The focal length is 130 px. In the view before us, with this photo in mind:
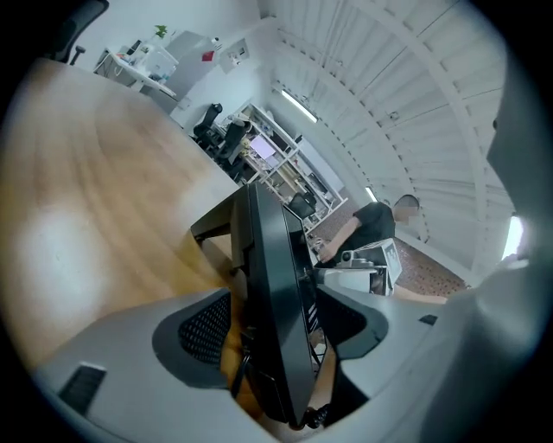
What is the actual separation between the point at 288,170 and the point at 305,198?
1174mm

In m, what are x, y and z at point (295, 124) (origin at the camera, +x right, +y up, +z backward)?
(0.586, 2.797, -3.332)

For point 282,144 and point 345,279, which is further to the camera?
point 282,144

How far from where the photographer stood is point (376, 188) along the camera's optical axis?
3062mm

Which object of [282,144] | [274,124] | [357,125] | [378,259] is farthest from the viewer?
[282,144]

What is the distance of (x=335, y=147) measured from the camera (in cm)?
313.1

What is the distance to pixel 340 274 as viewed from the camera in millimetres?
124

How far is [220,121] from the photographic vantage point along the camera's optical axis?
2.58m

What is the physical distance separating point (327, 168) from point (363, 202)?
1645 millimetres

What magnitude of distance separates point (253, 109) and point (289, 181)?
2.25 m

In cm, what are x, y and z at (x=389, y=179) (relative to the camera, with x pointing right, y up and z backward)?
(257.0, 88.8, -232.1)

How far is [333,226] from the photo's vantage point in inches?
194.01

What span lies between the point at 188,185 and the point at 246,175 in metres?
3.13

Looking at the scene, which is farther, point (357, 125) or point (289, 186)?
point (289, 186)

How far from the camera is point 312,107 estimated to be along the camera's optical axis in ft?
8.67

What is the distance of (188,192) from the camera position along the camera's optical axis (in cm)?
18.5

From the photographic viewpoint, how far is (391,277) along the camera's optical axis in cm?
14.1

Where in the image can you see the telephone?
(275, 286)
